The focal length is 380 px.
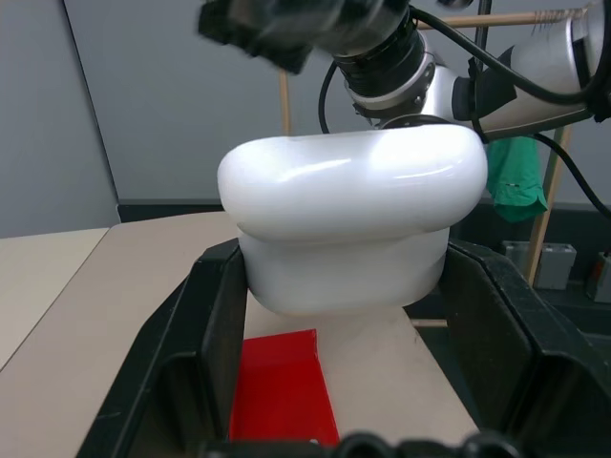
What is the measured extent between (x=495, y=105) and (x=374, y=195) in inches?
10.01

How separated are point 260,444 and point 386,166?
0.166ft

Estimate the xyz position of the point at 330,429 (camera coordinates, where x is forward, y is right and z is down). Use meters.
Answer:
(0.250, 0.017, 0.133)

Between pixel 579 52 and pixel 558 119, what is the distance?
1.70 inches

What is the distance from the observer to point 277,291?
0.090 metres

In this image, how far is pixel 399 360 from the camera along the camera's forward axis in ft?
1.014

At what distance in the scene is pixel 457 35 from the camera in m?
0.249

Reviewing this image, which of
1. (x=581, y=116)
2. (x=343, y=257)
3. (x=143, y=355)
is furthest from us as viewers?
(x=581, y=116)

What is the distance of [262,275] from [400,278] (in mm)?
32

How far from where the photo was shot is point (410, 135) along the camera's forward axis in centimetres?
7.4

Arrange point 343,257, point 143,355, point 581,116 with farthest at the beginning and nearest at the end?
point 581,116 > point 343,257 > point 143,355

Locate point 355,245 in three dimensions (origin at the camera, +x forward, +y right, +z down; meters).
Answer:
(0.083, 0.011, 0.003)

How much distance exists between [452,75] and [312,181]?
0.894ft

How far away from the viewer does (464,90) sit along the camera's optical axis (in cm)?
28.7

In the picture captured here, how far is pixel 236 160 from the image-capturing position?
75 millimetres

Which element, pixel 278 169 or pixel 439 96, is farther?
pixel 439 96

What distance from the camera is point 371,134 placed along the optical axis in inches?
2.99

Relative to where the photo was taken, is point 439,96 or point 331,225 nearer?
point 331,225

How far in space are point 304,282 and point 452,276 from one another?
3.4 cm

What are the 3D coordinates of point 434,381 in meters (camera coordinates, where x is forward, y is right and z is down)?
(0.288, 0.099, 0.116)

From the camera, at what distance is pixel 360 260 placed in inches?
3.33

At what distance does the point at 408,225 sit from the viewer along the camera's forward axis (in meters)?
0.075

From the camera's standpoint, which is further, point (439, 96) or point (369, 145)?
point (439, 96)
